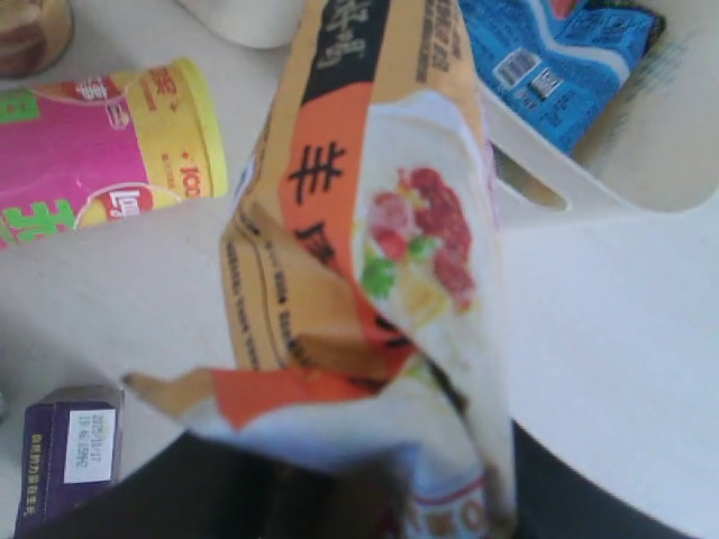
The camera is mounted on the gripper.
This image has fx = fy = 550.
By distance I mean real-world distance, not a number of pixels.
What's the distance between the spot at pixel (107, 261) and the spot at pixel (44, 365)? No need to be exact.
0.06 m
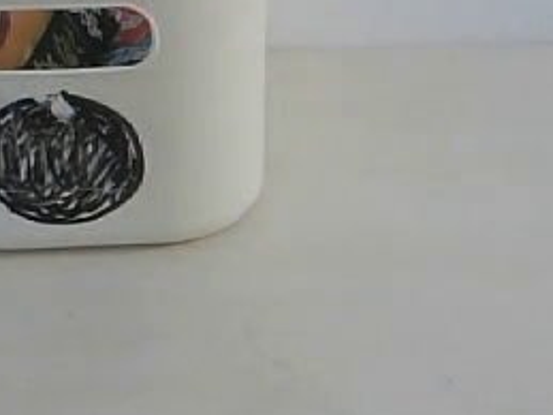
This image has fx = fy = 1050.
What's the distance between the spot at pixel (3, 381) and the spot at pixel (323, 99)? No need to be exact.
0.28 m
